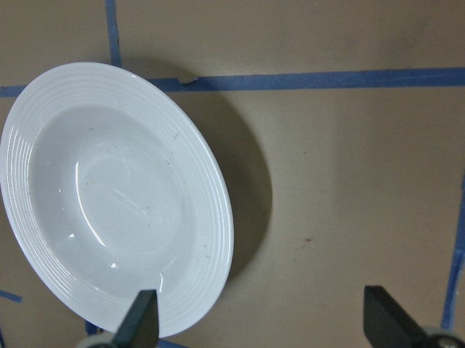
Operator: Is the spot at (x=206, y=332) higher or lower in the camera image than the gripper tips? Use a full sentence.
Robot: The spot at (x=206, y=332) is lower in the camera image.
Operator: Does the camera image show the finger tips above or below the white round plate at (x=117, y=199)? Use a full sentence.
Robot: In the camera image, the finger tips are below the white round plate at (x=117, y=199).
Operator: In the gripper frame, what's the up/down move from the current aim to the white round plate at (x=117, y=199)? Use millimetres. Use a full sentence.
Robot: From the hand camera's perspective, the white round plate is offset from the gripper centerline by 21 mm up.
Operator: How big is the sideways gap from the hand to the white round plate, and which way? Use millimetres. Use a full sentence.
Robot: To line the gripper up with the white round plate, it needs to move 113 mm to the left.
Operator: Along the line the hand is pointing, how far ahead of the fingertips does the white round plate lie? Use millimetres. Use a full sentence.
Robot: Counting only the direction the gripper points, the white round plate is ahead of the jaw tips by 133 mm.
